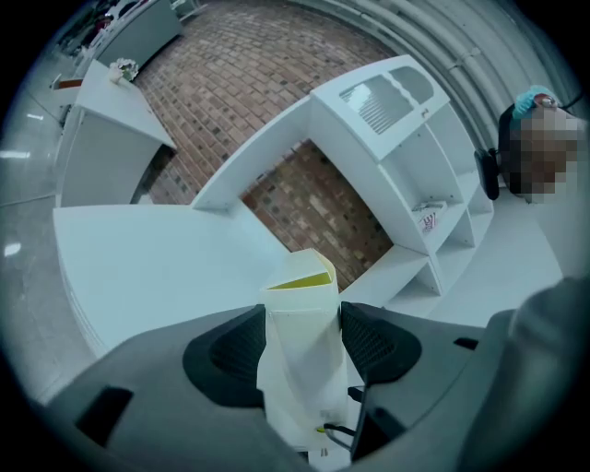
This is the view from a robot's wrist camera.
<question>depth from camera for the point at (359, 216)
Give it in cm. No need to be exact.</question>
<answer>It's 67 centimetres away.</answer>
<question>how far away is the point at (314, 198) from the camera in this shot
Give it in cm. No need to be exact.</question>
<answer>I'd estimate 66 centimetres.</answer>
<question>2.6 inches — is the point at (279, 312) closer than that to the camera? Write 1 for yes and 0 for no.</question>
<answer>0</answer>
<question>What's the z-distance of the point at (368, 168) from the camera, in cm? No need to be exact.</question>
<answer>About 39 centimetres.</answer>
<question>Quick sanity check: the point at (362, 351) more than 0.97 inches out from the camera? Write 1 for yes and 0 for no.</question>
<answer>1</answer>
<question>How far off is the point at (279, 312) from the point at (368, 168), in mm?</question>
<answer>My estimate is 470 millimetres.</answer>
